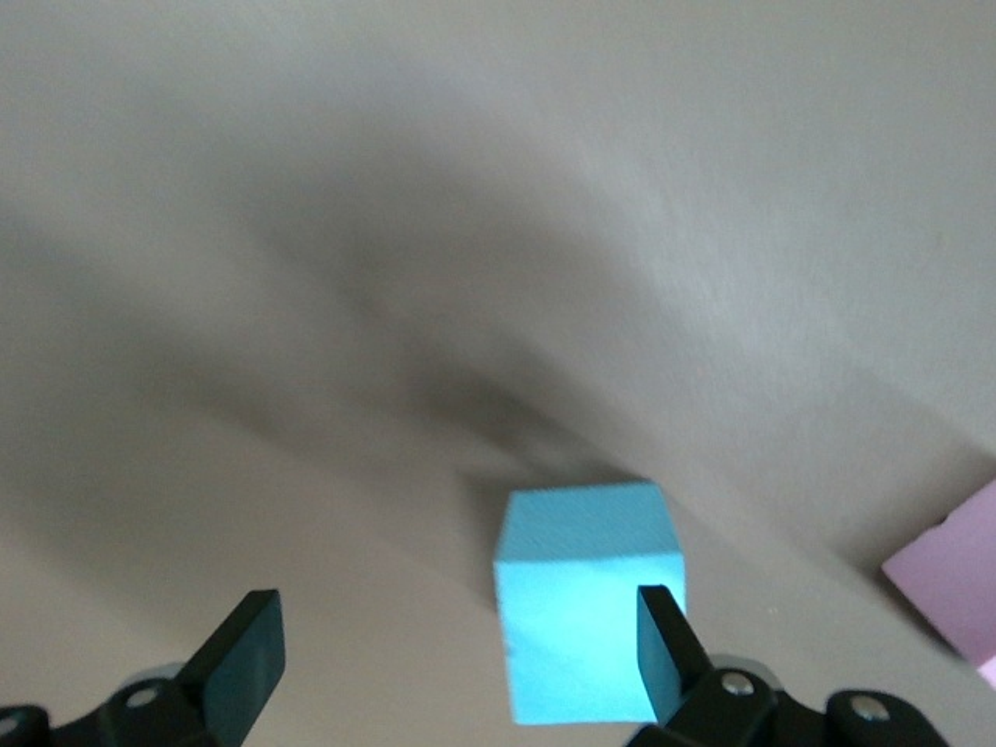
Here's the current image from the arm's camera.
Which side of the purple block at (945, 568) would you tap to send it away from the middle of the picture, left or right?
left

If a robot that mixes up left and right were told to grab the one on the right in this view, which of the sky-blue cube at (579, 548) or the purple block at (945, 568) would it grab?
the sky-blue cube

